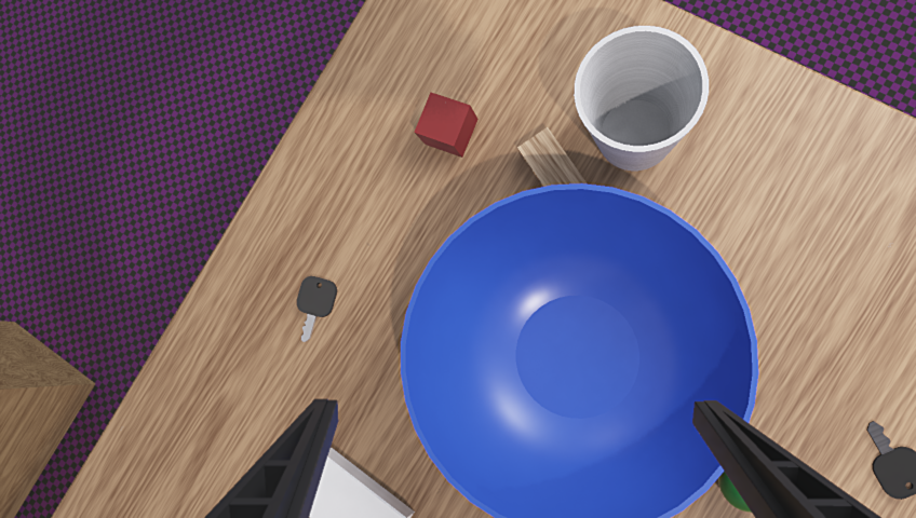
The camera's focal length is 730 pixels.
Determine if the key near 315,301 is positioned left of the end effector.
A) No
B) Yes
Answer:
B)
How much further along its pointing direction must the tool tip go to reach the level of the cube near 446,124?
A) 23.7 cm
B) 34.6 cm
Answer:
B)
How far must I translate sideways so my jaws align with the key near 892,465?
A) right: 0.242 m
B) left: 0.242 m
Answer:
A)
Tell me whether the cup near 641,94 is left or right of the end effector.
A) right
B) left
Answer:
A)
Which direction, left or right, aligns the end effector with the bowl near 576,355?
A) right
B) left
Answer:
A)
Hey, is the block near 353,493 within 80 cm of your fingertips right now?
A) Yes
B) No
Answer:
A)
